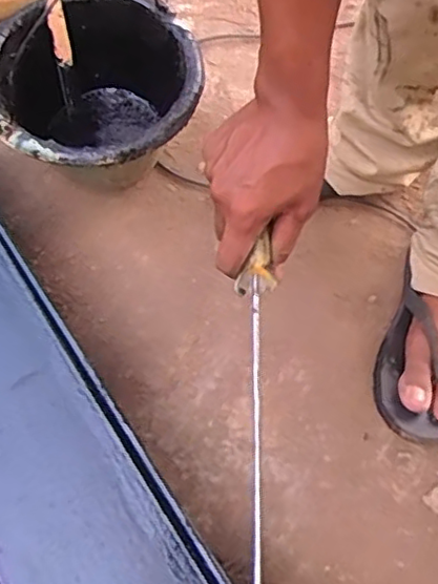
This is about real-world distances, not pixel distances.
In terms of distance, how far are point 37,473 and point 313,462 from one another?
0.934 ft

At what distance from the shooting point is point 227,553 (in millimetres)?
689

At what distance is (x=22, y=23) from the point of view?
0.735 meters

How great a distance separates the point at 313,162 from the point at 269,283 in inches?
3.79

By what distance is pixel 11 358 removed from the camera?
619mm

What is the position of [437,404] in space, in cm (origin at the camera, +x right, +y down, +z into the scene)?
(21.7, 10.5, 68.2)

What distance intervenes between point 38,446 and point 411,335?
0.380m

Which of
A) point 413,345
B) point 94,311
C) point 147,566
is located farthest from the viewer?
point 94,311

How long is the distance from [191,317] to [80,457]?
0.232 m

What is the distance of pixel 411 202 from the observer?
0.835 metres

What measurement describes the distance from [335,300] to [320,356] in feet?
0.222

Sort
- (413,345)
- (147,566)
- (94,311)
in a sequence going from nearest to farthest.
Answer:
(147,566) < (413,345) < (94,311)

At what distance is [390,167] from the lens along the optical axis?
751mm

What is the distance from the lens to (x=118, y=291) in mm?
788

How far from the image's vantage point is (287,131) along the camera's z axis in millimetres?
459

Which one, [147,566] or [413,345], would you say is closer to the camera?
[147,566]

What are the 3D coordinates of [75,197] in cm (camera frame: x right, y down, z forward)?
(-18.4, -12.4, 83.3)

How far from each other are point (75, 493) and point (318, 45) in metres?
0.404

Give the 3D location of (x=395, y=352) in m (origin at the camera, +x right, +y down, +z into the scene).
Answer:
(0.184, 0.057, 0.707)

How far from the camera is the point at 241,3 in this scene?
0.971m

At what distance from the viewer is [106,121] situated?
0.884 m

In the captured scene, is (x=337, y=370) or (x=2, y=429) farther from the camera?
(x=337, y=370)
